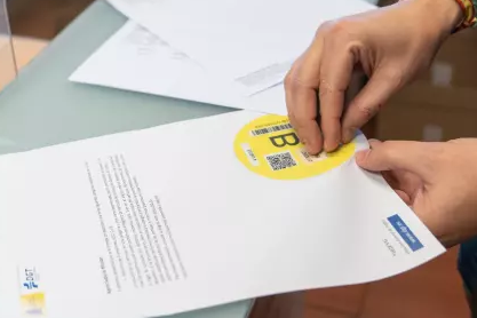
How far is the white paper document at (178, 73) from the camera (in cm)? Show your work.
Endpoints: (72, 73), (286, 108)
Actual span ~ 21.7 cm
Span in pixels = sqrt((286 - 72)**2 + (108 - 73)**2) = 217 px
Focal length ~ 720 px
Depth = focal length * actual span / span in pixels = 720 * 21.7 / 217 = 72.0 cm
